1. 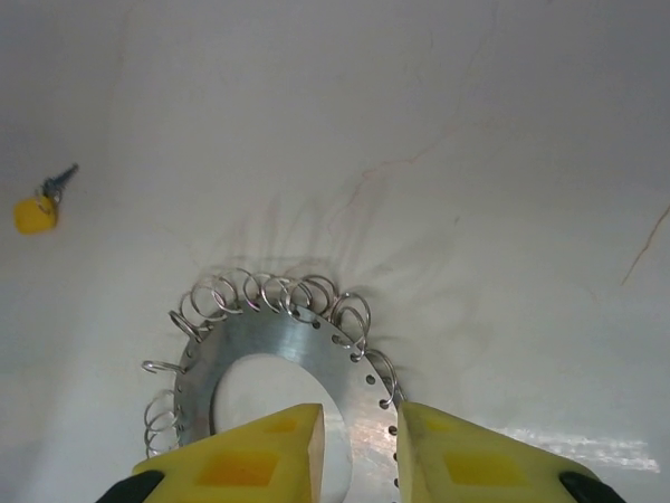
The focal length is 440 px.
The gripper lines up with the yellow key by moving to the left.
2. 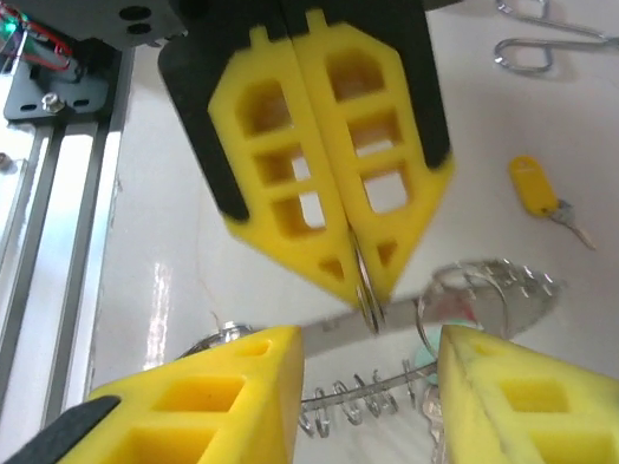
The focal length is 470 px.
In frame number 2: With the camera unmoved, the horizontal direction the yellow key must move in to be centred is left.
